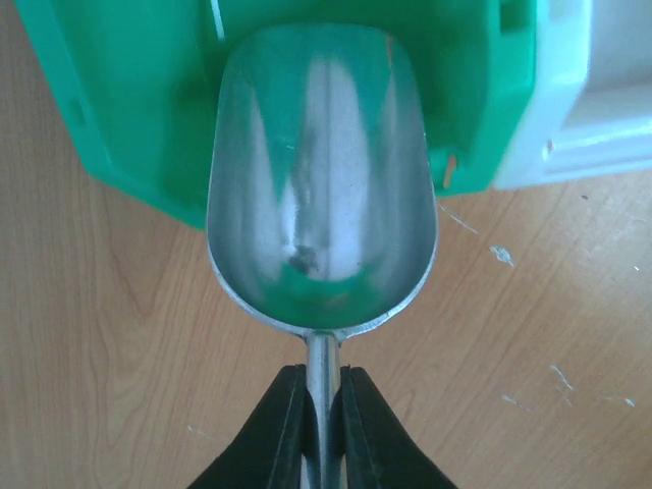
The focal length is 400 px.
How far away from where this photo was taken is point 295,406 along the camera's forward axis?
72 mm

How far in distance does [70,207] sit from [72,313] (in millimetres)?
73

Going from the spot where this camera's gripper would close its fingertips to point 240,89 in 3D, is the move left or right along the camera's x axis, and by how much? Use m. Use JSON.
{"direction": "left", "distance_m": 0.024}

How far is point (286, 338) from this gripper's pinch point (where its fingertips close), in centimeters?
13.8

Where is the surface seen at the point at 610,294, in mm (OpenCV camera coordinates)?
(142, 24, 193)

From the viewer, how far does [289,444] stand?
0.205ft

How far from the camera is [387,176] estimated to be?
106mm

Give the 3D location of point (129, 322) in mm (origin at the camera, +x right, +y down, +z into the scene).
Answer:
(-117, 46, 240)

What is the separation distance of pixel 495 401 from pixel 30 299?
287 mm

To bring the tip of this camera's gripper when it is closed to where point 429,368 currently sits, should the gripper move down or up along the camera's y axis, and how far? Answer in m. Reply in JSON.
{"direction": "down", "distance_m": 0.035}

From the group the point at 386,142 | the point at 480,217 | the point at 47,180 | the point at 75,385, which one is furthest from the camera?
the point at 75,385

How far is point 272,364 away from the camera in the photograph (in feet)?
0.787

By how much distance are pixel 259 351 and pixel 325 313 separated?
0.155 m

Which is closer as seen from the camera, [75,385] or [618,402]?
[618,402]

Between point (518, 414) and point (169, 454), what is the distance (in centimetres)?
24.2

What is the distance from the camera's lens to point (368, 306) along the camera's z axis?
0.310 ft

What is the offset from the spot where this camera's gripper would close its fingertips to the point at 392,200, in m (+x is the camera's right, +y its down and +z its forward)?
(0.018, -0.046, 0.008)

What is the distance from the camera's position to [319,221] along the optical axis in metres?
0.103

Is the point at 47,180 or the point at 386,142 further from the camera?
the point at 47,180

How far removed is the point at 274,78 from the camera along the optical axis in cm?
11.3

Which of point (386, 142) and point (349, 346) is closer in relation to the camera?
point (386, 142)

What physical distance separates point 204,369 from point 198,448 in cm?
7.8

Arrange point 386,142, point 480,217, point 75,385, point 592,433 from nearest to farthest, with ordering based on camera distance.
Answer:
point 386,142 < point 480,217 < point 592,433 < point 75,385

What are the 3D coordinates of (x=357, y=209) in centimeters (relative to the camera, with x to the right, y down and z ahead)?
(0.9, -1.0, 10.3)

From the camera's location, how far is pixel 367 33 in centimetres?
11.6

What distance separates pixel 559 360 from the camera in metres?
0.213

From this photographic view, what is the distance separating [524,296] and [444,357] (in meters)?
0.054
